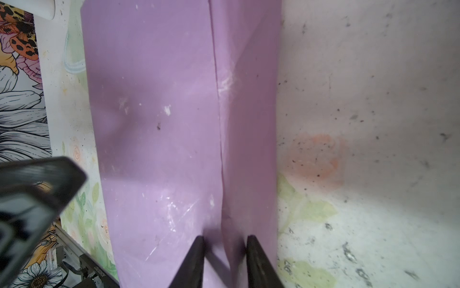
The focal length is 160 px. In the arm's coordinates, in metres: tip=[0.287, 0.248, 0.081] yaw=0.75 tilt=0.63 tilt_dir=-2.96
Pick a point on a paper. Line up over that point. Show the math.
Paper: at (181, 67)
Where the gripper would land: (224, 245)
Error right in the picture ≈ -0.020 m
Error up in the picture ≈ 0.093 m
Picture right, in the arm's axes = (cos(yaw), sin(yaw)) = (cos(0.75), sin(0.75)) = (0.732, 0.682)
Picture up, in the arm's axes = (-sin(yaw), cos(yaw)) = (-0.682, 0.732)
Move = error right * picture right + error up * picture up = -0.020 * (0.732, 0.682) + 0.093 * (-0.682, 0.732) = (-0.078, 0.054) m
Target = tip + move = (0.287, 0.248) + (-0.078, 0.054) = (0.209, 0.302) m
Length of the move = sqrt((-0.078)^2 + 0.054^2) = 0.095 m
Lined up before the move (within 0.02 m)? 0.095 >= 0.02, so no
